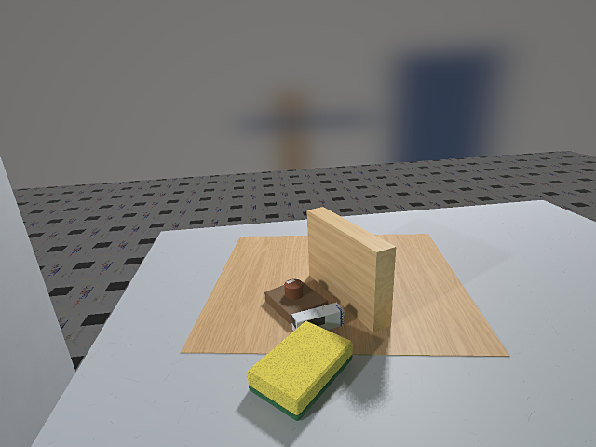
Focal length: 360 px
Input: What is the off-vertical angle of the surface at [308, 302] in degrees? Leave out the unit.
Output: 89
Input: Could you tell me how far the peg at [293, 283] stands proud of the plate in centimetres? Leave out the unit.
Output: 1.7
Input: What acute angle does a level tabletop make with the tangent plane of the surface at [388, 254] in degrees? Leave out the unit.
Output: 89
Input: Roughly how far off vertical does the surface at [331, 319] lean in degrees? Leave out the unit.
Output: 0
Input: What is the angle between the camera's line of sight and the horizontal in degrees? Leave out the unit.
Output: 22
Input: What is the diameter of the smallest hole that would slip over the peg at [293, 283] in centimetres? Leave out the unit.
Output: 2.4
